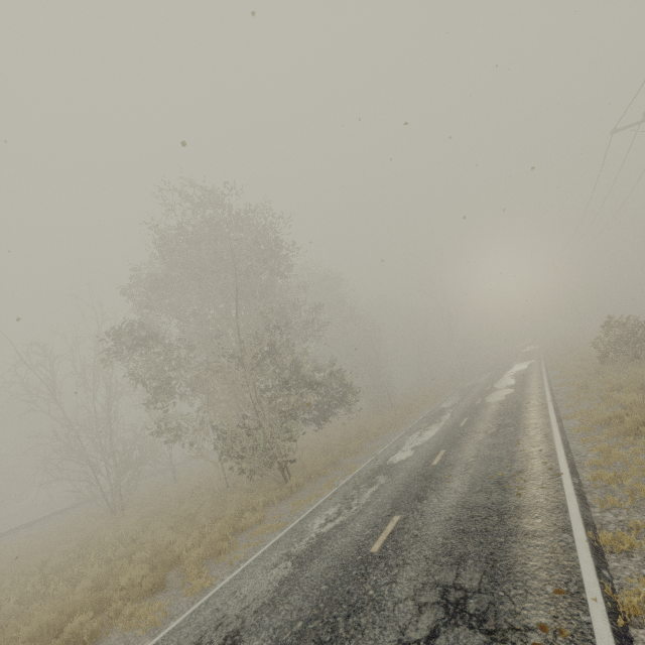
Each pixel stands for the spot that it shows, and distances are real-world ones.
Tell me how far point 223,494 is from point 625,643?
16.3 meters

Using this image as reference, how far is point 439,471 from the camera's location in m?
10.1

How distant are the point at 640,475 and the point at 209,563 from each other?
11059mm

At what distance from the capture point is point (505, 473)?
862 centimetres

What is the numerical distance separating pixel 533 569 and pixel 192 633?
19.9ft

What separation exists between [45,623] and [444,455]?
39.4 feet

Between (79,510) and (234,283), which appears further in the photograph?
(79,510)

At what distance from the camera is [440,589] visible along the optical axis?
5078mm

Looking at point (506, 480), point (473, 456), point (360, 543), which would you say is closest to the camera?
point (360, 543)

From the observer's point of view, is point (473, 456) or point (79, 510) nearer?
point (473, 456)

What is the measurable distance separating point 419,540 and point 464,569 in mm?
1322

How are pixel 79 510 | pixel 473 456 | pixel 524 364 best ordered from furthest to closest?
pixel 524 364 → pixel 79 510 → pixel 473 456

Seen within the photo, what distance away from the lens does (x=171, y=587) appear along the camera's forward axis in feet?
28.2

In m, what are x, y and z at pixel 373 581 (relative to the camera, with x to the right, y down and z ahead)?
(0.91, 4.61, 5.75)

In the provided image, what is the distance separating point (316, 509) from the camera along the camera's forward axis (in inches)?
410

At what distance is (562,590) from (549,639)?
883 millimetres

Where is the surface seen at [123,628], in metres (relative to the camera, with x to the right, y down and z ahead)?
(-4.51, 6.94, 7.31)

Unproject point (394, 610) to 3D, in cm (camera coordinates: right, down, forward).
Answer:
(110, 439, 492)

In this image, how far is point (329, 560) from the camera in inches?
272

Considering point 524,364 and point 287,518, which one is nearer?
point 287,518
